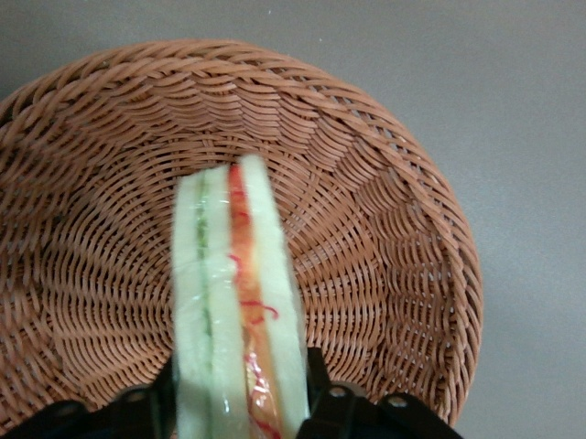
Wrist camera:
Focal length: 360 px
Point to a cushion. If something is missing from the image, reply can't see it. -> can't see it
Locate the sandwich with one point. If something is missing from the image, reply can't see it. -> (x=237, y=310)
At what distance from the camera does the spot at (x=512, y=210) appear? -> Maybe 23.5 centimetres.
